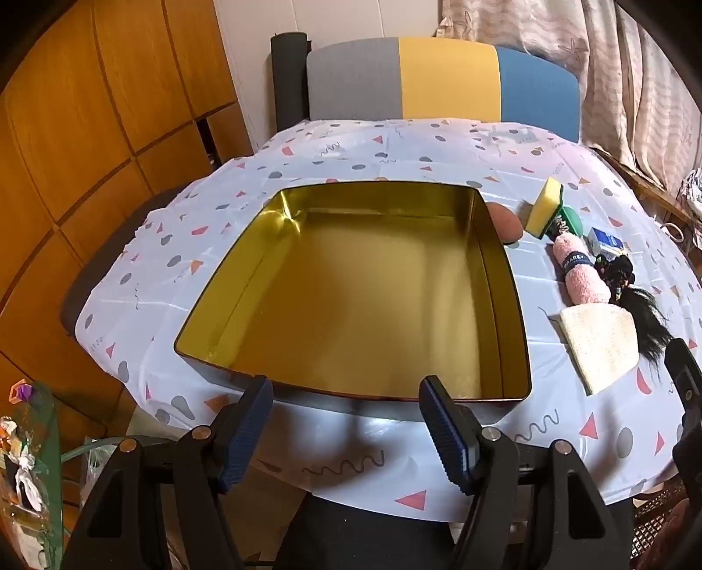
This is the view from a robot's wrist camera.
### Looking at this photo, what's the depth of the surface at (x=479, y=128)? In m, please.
0.679 m

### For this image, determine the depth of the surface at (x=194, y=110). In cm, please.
82.8 cm

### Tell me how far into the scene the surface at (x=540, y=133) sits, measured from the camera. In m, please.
0.547 m

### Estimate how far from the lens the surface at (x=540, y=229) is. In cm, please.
29.9 cm

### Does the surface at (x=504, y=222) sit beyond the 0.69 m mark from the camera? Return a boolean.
False

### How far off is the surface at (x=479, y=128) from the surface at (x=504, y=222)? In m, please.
0.689 m

